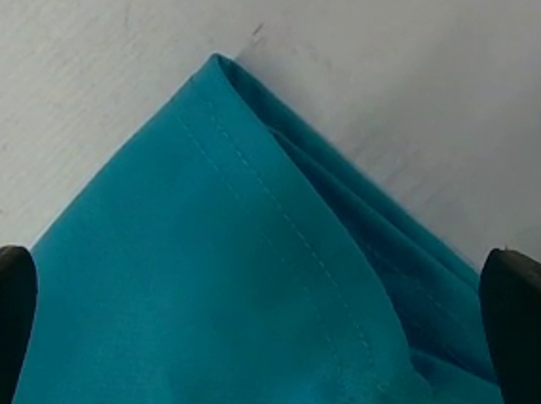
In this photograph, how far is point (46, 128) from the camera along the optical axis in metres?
0.227

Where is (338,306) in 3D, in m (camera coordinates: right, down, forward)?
(0.018, 0.027, 0.199)

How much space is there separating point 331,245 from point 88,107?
0.085m

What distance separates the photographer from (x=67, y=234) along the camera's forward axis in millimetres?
218

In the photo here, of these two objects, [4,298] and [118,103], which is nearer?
[4,298]

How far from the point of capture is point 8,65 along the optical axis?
0.231 meters

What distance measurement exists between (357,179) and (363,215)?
0.010m

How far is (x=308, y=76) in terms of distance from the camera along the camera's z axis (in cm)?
20.8

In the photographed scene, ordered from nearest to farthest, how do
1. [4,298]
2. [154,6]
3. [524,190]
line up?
[4,298] < [524,190] < [154,6]

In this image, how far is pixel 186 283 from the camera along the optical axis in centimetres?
21.0

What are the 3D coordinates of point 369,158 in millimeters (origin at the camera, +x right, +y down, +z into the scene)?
(27, -12, 204)

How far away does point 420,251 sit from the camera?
0.198 meters

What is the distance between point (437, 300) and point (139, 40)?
11.3 cm

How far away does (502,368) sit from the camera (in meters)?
0.137

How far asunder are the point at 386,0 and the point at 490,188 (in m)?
0.058

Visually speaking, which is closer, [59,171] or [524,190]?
[524,190]

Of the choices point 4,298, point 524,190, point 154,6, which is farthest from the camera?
point 154,6

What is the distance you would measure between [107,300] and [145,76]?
66mm

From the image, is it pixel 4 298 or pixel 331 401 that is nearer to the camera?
pixel 4 298

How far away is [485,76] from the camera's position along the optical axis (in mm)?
197

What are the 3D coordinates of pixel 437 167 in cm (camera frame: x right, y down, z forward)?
(4.5, -0.9, 20.0)

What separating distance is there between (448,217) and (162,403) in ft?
0.309

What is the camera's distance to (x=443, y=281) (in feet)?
0.647
